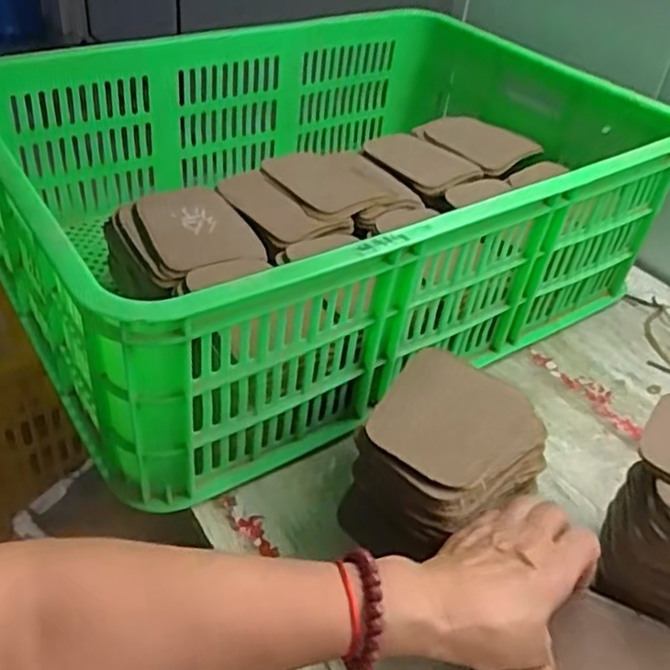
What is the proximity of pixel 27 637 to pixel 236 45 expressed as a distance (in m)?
0.685

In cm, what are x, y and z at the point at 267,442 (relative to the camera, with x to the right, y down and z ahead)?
(-5.4, 8.4, 54.6)

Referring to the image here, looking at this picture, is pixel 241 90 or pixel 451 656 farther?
pixel 241 90

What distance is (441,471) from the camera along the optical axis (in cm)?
44.4

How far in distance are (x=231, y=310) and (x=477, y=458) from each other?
184 millimetres

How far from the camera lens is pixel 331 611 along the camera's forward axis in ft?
1.109

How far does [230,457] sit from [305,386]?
0.256ft

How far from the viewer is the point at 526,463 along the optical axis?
0.487 m

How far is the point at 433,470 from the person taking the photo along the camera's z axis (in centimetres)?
44.4

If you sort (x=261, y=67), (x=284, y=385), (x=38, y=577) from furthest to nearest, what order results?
(x=261, y=67) > (x=284, y=385) > (x=38, y=577)

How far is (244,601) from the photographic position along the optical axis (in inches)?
12.63

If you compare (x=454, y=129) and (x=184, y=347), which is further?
(x=454, y=129)

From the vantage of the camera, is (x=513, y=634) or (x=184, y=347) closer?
(x=513, y=634)

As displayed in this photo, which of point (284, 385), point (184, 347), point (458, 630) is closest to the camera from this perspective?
point (458, 630)

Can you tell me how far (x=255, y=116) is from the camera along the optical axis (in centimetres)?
86.7

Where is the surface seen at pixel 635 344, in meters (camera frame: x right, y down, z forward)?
(0.311, 0.009, 0.738)

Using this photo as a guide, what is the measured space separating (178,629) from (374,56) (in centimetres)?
80.5

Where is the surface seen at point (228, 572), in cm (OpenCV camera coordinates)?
(-5.1, 11.1, 32.7)

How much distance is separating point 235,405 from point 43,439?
0.589 meters

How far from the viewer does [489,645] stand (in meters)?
0.356

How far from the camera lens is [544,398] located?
0.659 meters

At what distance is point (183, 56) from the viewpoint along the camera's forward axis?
74.8 cm

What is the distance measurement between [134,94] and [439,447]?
1.754 ft
